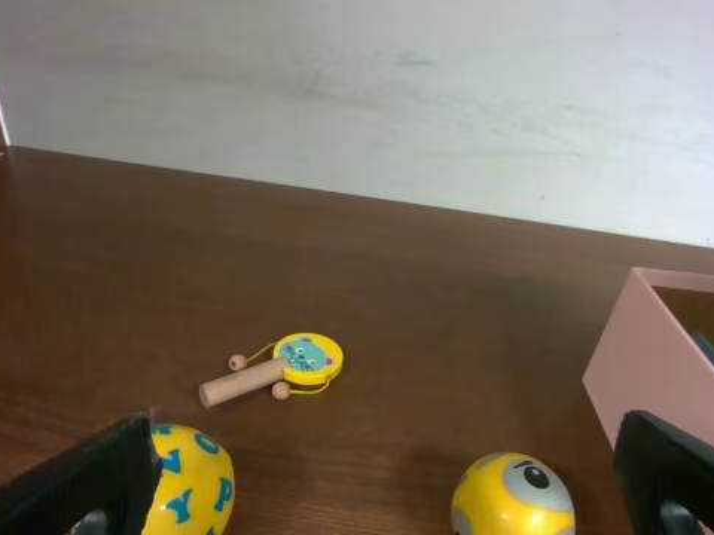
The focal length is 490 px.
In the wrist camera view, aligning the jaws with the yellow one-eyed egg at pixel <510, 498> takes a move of 2.1 inches right and 4.5 inches down.
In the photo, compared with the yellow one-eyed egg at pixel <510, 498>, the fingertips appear higher.
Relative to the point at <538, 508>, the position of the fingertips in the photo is higher.
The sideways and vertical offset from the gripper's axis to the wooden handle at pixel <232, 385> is 3.9 inches left and 5.1 inches down.
